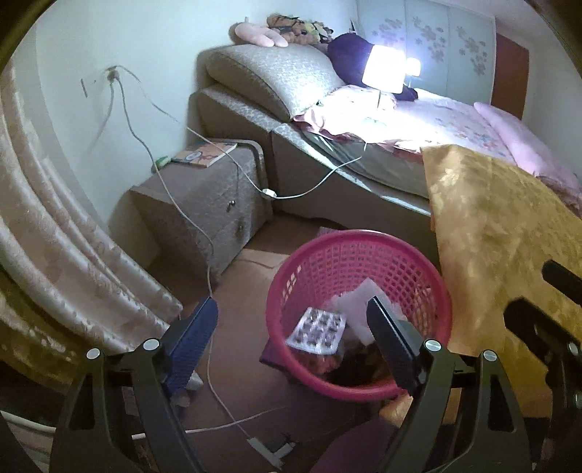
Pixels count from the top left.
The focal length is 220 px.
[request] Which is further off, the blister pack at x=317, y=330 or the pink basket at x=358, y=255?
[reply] The pink basket
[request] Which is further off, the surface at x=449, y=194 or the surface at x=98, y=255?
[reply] The surface at x=98, y=255
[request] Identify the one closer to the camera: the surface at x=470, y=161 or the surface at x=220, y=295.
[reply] The surface at x=470, y=161
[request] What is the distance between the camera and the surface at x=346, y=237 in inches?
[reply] About 11.3 inches
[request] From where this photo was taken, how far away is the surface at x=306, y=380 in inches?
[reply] About 6.9 inches
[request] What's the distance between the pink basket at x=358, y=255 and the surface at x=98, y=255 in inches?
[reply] About 23.5 inches
